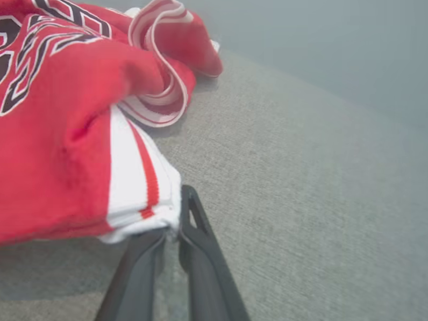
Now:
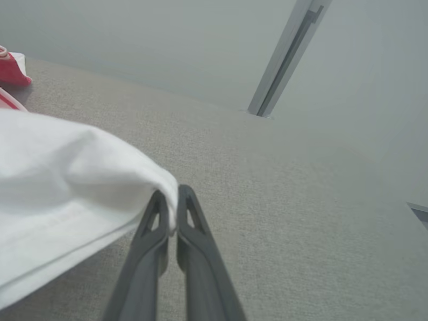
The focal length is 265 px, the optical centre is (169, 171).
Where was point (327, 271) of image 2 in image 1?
out of view
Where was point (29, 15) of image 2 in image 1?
out of view
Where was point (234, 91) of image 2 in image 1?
[424, 113]
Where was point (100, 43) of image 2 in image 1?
[269, 33]
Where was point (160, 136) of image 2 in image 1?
[411, 187]
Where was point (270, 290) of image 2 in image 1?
out of view
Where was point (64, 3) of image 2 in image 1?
out of view
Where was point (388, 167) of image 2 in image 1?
out of view
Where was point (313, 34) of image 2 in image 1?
out of view
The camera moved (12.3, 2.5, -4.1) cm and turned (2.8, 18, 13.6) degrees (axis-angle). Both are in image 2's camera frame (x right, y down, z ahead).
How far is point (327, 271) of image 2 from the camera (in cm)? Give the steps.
Match in image 1: out of view, so can't triangulate
Depth by eye ≈ 21.0 cm
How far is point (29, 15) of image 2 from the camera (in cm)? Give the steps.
Match in image 1: out of view, so can't triangulate
Depth by eye ≈ 59.8 cm
